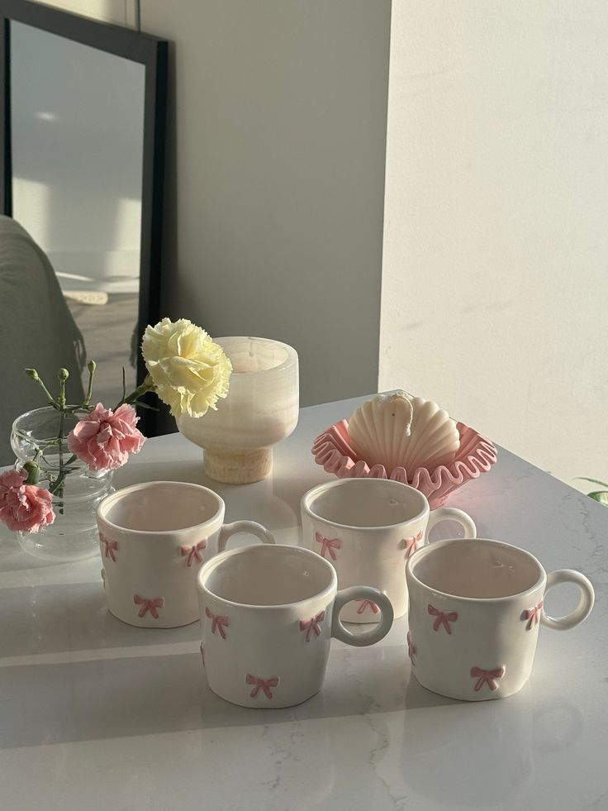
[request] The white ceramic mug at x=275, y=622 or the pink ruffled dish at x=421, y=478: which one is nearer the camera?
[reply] The white ceramic mug
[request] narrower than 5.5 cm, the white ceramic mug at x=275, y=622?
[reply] No
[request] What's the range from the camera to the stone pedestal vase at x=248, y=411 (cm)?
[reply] 125.9 cm
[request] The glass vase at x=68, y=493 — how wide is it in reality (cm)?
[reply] 8.9 cm
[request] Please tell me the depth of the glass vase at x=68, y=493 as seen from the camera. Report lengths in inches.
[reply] 47.3 in
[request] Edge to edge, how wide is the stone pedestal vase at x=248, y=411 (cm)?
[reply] 9.8 cm
